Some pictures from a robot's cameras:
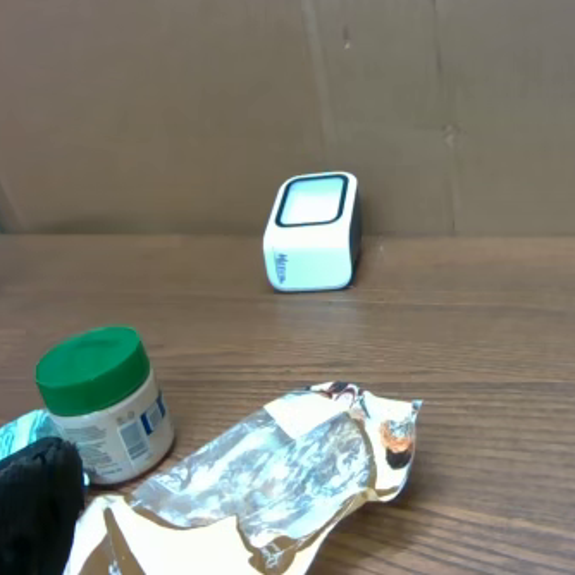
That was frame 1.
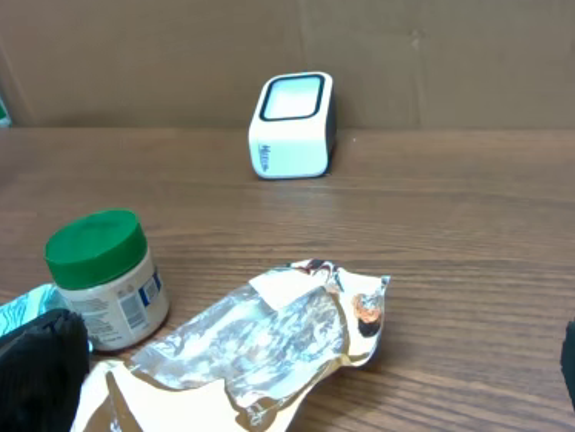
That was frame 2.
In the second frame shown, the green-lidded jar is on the left.
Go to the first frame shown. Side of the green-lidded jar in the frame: left.
